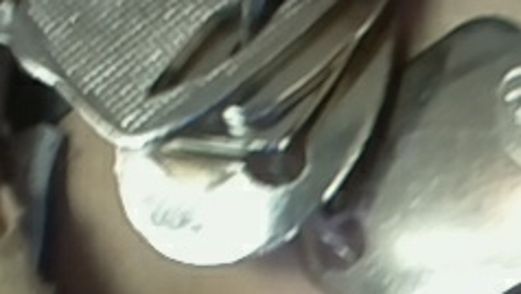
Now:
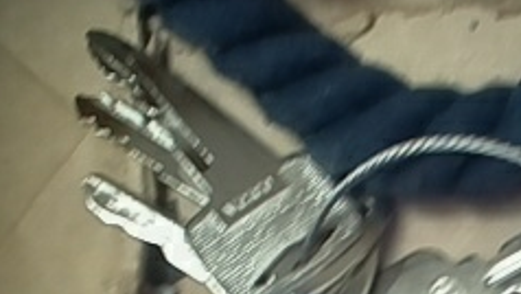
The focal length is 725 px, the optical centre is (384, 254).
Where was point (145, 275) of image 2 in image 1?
out of view
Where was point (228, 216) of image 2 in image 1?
out of view
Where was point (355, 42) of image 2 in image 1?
out of view
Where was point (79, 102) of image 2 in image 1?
out of view
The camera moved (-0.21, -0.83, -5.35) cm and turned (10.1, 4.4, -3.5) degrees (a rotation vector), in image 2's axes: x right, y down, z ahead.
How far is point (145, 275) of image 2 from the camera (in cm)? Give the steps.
Match in image 1: out of view, so can't triangulate
Depth by eye ≈ 12.1 cm
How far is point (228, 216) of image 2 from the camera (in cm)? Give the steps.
Match in image 1: out of view, so can't triangulate
Depth by eye ≈ 11.2 cm
